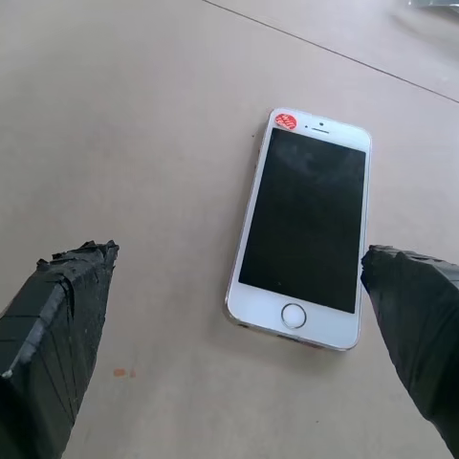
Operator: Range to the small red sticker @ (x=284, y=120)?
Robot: Depth: 198 millimeters.
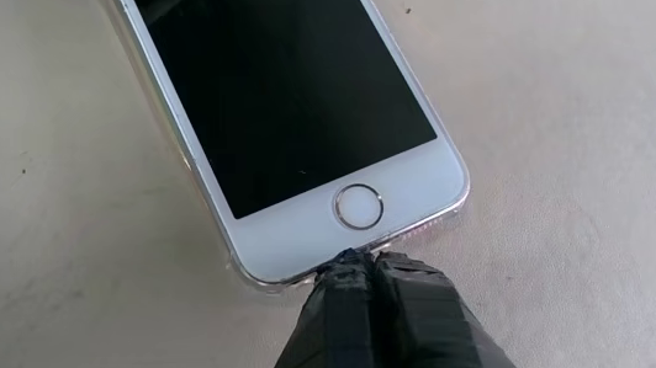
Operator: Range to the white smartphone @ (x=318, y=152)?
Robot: Depth: 110 millimeters.
